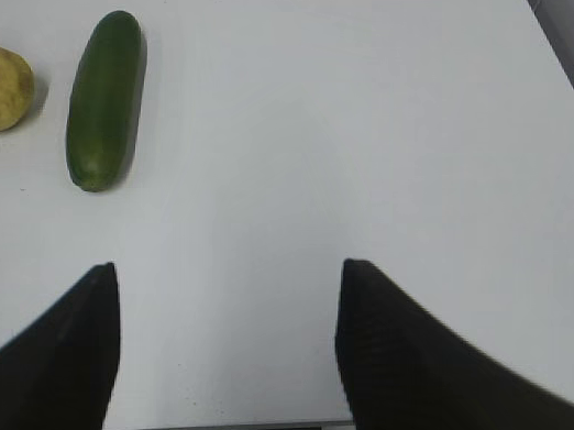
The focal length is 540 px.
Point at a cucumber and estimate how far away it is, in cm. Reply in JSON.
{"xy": [105, 89], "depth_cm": 39.2}
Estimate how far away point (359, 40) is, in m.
0.470
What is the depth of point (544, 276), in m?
0.344
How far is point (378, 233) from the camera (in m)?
0.365
